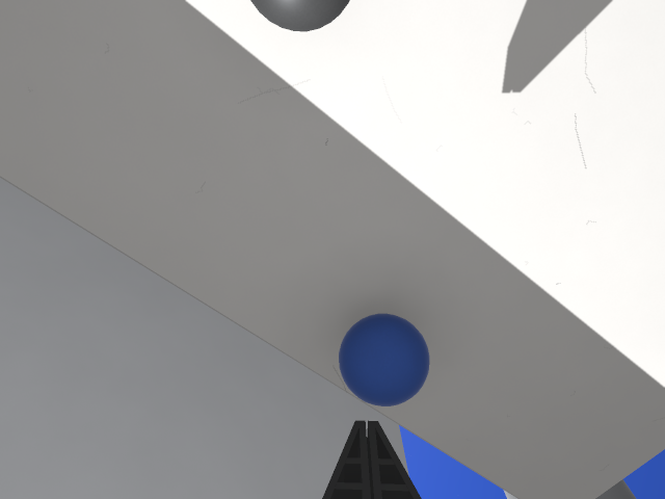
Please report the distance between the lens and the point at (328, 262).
roughly 22.7 centimeters

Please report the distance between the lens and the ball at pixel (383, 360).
roughly 20.3 centimeters

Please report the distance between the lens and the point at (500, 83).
roughly 19.6 centimeters

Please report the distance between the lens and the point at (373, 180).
roughly 21.1 centimeters

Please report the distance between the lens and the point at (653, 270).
roughly 23.2 centimeters

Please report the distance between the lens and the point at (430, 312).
roughly 23.9 centimeters

